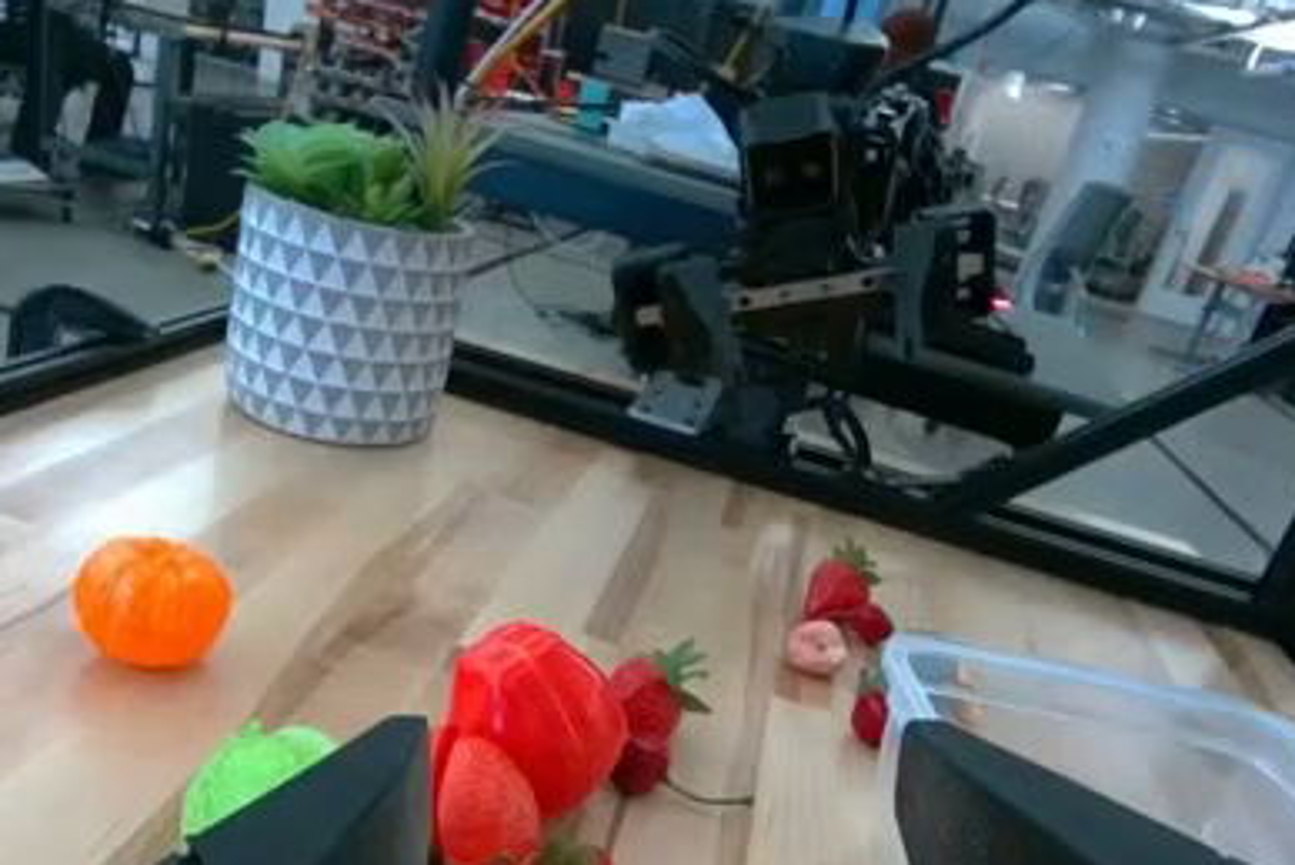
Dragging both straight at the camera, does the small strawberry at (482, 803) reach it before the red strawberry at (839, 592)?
yes
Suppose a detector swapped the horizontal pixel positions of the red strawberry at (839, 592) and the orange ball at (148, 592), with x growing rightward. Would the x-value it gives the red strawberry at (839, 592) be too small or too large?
too small
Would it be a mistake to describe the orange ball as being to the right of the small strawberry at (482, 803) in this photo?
yes
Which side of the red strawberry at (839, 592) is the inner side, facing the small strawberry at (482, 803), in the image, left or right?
left
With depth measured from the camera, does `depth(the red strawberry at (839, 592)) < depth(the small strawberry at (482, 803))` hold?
no
